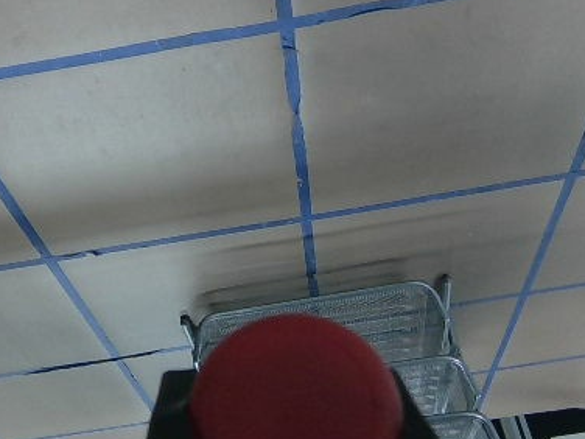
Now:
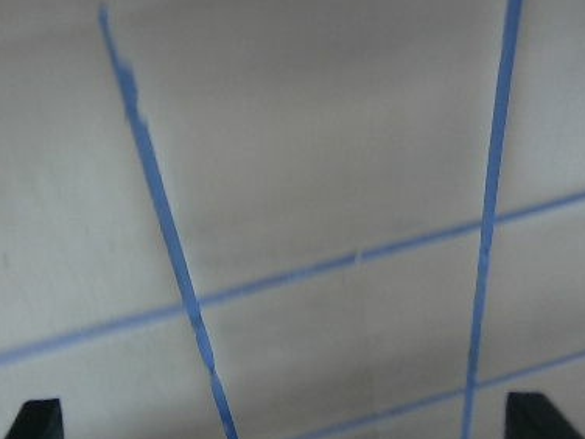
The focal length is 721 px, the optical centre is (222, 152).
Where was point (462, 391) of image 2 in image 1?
[564, 177]
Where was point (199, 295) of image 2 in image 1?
[297, 10]
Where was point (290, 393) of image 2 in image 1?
[375, 151]
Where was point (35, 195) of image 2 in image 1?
out of view
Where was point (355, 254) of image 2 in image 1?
out of view
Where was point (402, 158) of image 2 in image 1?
out of view
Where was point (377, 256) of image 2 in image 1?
out of view
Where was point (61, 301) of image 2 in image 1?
out of view
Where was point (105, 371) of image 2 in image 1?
[178, 95]
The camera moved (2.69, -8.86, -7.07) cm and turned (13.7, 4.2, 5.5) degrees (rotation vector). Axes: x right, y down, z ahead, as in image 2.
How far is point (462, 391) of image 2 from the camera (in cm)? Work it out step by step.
Match in image 1: (564, 177)
Lens distortion: small
With the camera's turn undone = (564, 177) rotated by (-13.7, -4.2, -5.5) degrees = (520, 319)
Parallax in y = 319 − 391 = -72 px
Pixels from centre = 319 − 152 = 167 px
Depth = (focal length × move down − pixels from centre × move ahead) / parallax = (721 × (-8.86) − 167 × (-7.07)) / (-72) = (-6388.06 − (-1180.69)) / (-72) = -5207.37 / (-72) = 72.3 cm
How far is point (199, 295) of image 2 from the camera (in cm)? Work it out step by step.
Match in image 1: (297, 10)
Lens distortion: small
With the camera's turn undone = (297, 10) rotated by (-13.7, -4.2, -5.5) degrees = (237, 180)
Parallax in y = 180 − 295 = -115 px
Pixels from centre = 180 − 152 = 28 px
Depth = (focal length × move down − pixels from centre × move ahead) / parallax = (721 × (-8.86) − 28 × (-7.07)) / (-115) = (-6388.06 − (-197.96)) / (-115) = -6190.1 / (-115) = 53.8 cm
